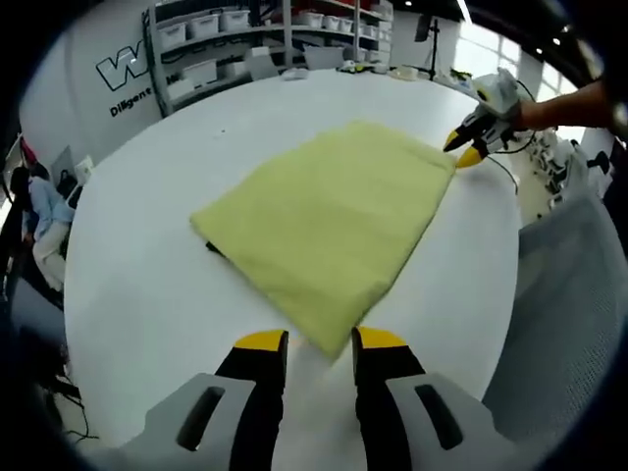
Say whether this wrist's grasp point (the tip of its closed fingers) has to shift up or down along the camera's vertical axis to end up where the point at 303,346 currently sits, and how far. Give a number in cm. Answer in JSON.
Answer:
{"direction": "down", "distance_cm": 3.5}

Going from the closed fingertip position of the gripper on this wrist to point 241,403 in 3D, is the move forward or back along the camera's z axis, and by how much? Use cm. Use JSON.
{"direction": "back", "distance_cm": 7.9}

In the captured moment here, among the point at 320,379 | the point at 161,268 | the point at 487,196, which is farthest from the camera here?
the point at 487,196

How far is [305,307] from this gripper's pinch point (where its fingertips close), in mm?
41

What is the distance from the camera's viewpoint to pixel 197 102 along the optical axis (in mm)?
706

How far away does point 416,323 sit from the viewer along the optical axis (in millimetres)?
151

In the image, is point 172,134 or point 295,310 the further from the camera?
point 172,134

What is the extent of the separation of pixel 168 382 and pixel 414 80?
5.653 ft

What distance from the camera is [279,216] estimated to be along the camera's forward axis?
0.23 meters

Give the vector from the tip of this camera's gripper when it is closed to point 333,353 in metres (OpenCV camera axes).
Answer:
(0.014, 0.039, 0.015)

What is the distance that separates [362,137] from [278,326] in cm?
33.5

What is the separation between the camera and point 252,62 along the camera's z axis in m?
1.54

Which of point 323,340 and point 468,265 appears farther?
point 468,265

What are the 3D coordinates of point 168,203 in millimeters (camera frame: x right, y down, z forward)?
(-224, -47, 251)

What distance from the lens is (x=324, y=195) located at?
0.25 meters

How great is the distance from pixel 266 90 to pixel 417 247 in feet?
2.65

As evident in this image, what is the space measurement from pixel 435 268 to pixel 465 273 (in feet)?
0.13

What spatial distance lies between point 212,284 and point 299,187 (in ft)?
0.50

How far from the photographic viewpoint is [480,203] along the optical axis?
0.798ft

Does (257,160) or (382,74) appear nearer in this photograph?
(257,160)

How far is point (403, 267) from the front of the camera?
0.610 feet

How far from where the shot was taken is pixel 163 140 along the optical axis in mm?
430

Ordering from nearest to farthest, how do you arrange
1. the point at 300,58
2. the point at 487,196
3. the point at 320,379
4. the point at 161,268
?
1. the point at 320,379
2. the point at 161,268
3. the point at 487,196
4. the point at 300,58

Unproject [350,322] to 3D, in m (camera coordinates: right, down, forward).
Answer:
(0.026, 0.069, 0.155)

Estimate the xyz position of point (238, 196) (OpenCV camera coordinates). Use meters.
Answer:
(-0.099, -0.048, 0.245)

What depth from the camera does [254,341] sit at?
0.09m

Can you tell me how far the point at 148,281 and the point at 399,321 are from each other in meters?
0.26
